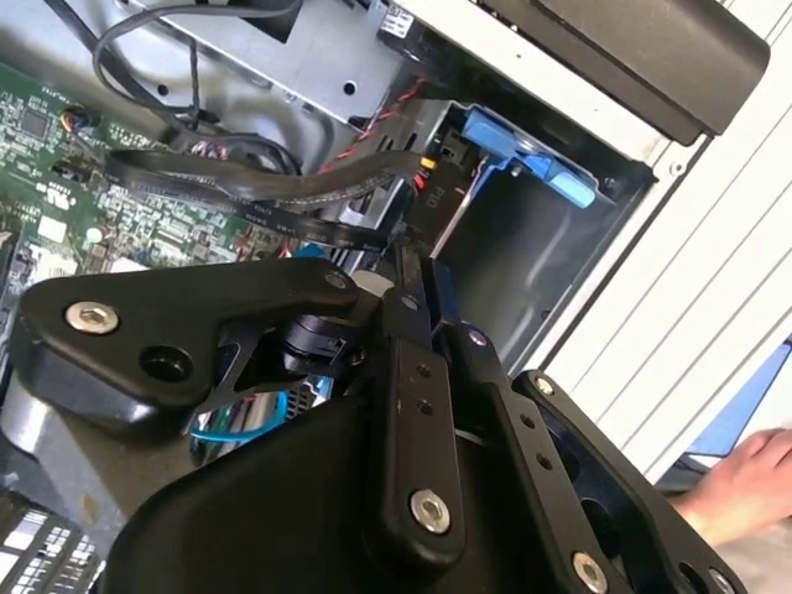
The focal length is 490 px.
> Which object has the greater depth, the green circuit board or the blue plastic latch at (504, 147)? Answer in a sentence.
The green circuit board sits farther back.
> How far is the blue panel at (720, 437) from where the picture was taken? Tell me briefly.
556mm, roughly.
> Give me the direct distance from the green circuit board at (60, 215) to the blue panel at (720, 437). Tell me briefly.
approx 666mm
